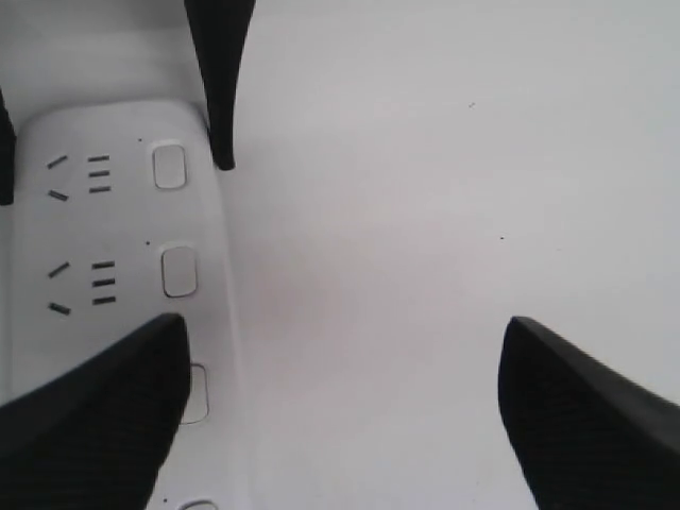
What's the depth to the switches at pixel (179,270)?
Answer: 18.7 centimetres
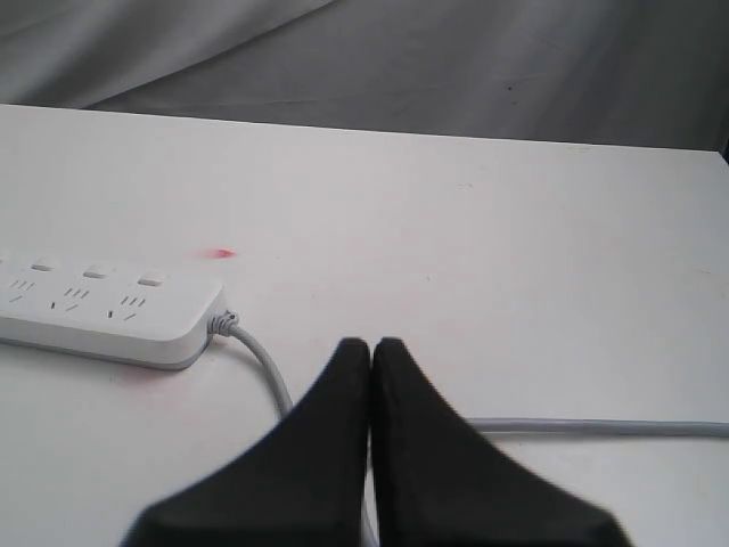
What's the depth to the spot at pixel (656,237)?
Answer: 51.1 centimetres
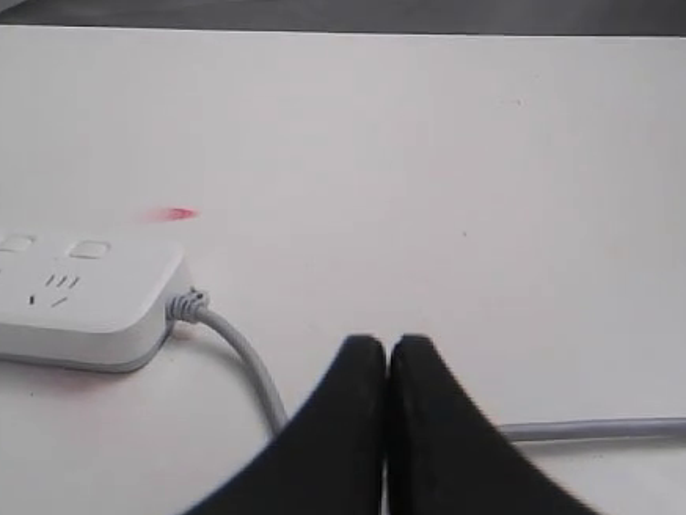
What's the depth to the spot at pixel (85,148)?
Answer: 54.4 centimetres
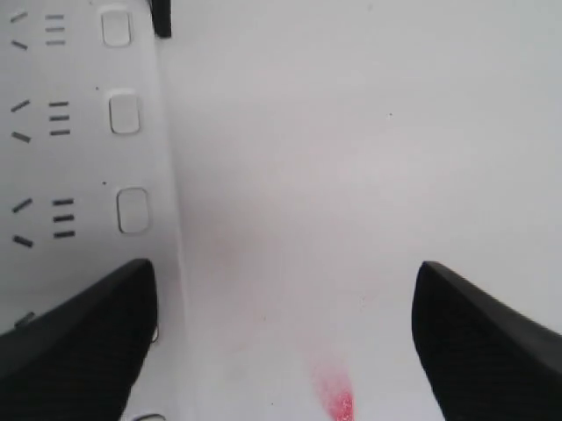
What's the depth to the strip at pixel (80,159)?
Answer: 17.3 centimetres
